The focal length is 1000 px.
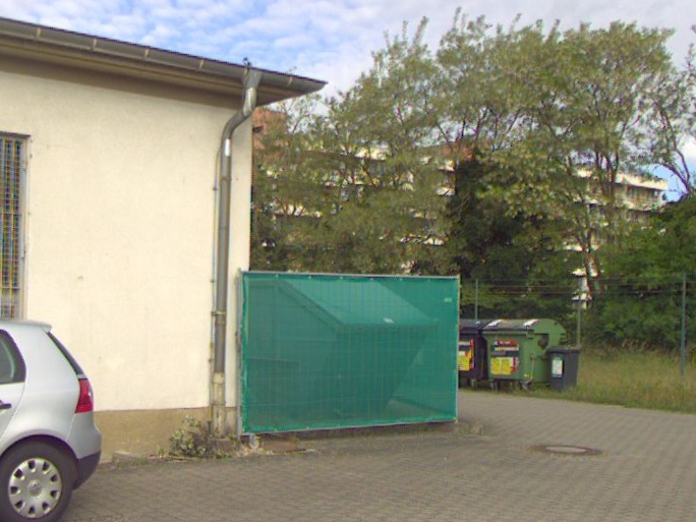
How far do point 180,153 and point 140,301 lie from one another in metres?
1.69

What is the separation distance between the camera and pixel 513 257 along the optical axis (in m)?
41.9

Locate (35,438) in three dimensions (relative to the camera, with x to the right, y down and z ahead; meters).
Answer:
(-2.32, 1.26, 7.14)

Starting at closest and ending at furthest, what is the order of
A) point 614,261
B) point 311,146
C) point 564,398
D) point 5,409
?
point 5,409
point 564,398
point 614,261
point 311,146

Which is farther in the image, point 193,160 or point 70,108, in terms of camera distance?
point 193,160

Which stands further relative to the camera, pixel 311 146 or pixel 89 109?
pixel 311 146

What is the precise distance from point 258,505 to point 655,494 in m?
3.78

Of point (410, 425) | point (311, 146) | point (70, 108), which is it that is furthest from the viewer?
point (311, 146)

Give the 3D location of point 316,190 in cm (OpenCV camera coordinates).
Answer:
(-162, -321, 4890)

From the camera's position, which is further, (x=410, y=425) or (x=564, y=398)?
(x=564, y=398)

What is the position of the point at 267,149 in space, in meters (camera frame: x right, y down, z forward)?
(-5.08, -6.55, 61.99)

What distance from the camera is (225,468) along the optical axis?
960 cm

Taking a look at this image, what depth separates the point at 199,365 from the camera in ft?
36.8

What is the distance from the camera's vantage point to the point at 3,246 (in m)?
9.67

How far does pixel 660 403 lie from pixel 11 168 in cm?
1221

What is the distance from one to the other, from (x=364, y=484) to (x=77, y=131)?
4.52 metres

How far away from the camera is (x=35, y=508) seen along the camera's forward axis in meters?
6.80

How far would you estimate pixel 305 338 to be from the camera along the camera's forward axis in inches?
473

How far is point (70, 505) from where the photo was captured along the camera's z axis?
303 inches

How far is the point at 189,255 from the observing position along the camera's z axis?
11.2 metres

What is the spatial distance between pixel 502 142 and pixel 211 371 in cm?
2916

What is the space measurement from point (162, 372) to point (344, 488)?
9.31 ft

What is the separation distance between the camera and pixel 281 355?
11837mm
